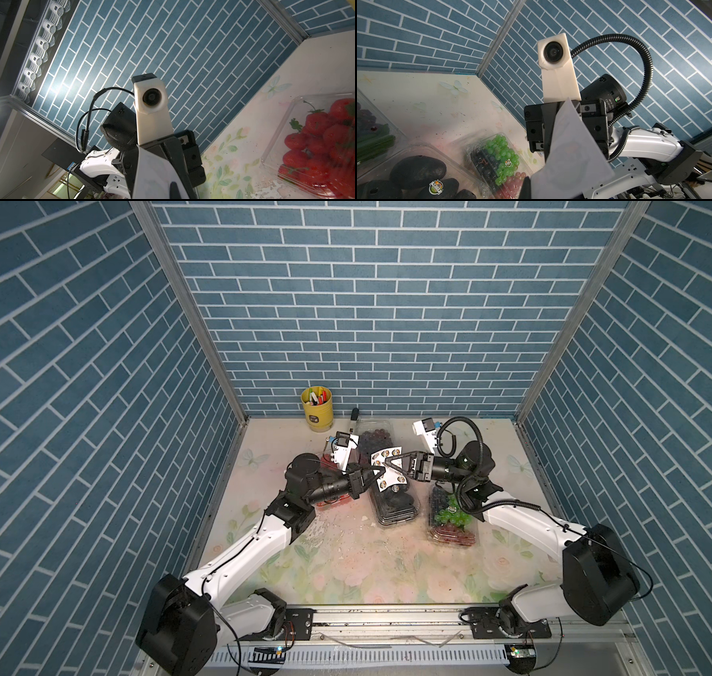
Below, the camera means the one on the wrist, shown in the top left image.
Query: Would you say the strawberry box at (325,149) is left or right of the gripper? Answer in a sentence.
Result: To bring the tool in line with the strawberry box at (325,149), nudge it right.
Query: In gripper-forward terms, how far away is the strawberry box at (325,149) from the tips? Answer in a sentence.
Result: Along the gripper's pointing direction, the strawberry box at (325,149) lies ahead of the fingertips by 137 mm.
